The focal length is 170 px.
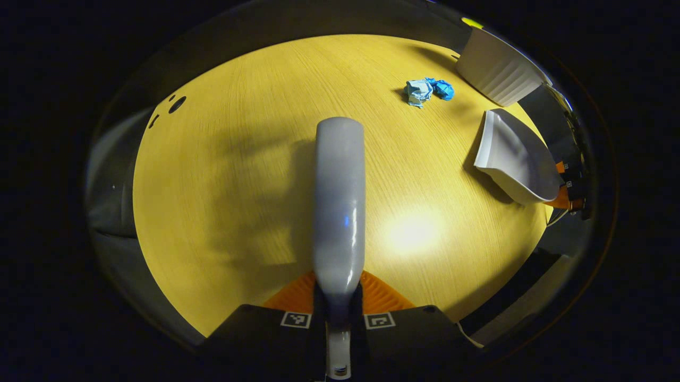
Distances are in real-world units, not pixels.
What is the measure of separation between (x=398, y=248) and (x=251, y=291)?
168mm

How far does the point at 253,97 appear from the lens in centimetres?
18.0

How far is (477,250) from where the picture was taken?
0.513 feet

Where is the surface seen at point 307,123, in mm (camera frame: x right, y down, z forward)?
(-35, -91, 174)

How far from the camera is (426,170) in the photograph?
171 mm

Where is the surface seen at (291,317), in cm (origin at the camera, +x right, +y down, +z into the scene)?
(-2.4, 6.9, 6.0)

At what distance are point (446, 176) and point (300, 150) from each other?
0.169 meters

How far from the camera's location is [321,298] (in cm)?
8.6

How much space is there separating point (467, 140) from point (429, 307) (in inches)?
9.41

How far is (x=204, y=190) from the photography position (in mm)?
155

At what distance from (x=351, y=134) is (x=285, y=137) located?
0.301 ft

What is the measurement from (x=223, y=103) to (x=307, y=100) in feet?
0.440

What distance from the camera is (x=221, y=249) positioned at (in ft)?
0.479

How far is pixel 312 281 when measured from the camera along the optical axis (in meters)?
0.105

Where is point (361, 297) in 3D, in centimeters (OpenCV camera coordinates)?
(1.4, 7.2, 8.6)

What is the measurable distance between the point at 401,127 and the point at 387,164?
0.062m

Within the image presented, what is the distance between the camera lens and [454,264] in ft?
0.503

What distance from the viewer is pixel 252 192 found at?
15.8 centimetres
